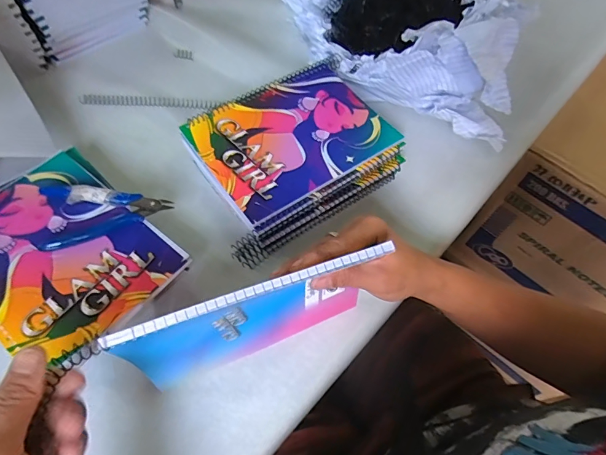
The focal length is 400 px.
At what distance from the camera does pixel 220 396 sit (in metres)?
0.353

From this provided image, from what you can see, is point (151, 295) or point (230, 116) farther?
point (230, 116)

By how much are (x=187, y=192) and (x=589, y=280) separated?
639mm

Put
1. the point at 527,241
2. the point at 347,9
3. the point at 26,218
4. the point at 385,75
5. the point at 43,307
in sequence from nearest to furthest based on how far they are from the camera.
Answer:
the point at 43,307
the point at 26,218
the point at 385,75
the point at 347,9
the point at 527,241

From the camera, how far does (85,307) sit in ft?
1.102

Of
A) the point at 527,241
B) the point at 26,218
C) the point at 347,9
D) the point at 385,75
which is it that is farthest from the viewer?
the point at 527,241

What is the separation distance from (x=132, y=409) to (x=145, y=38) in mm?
521

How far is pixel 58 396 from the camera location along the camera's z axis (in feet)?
0.753

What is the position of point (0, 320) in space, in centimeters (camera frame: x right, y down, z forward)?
(-24.2, 7.4, 31.8)

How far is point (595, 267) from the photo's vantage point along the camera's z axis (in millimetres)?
619

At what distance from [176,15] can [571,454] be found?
2.340 feet

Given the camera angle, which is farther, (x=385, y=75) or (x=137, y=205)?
(x=385, y=75)

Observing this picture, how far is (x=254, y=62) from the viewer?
0.595 m

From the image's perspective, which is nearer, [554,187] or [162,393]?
[162,393]

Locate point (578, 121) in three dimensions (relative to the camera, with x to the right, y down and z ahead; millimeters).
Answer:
(423, -163, 611)

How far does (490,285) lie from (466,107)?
11.07 inches

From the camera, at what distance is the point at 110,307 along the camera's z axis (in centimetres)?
33.8

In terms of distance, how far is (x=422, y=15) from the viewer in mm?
498

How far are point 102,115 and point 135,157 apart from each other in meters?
0.083

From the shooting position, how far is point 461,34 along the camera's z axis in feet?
1.466

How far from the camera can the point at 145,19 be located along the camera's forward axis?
61.8 cm

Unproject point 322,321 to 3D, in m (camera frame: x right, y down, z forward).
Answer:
(0.019, 0.093, 0.392)

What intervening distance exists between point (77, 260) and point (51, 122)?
242 millimetres
